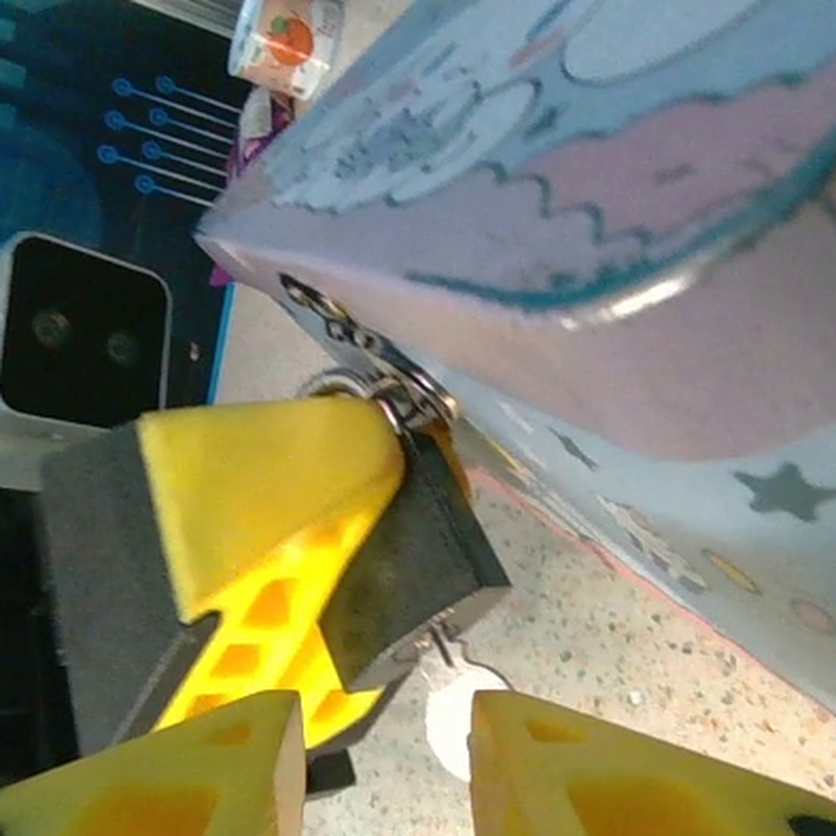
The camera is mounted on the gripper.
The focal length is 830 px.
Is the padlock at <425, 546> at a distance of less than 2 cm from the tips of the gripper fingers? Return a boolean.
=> False
